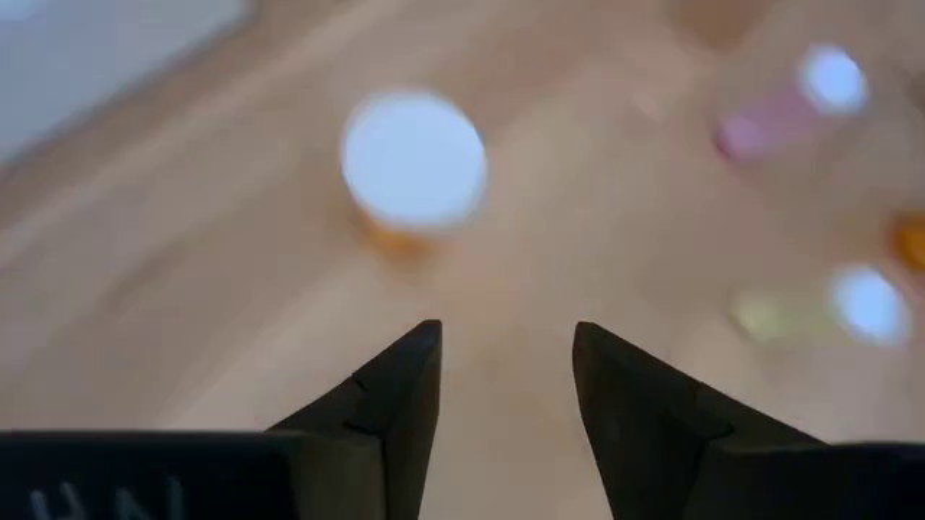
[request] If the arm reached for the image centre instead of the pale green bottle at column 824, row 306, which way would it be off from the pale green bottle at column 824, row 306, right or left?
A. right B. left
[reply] B
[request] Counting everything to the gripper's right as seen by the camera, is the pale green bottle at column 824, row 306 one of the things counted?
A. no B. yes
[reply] B
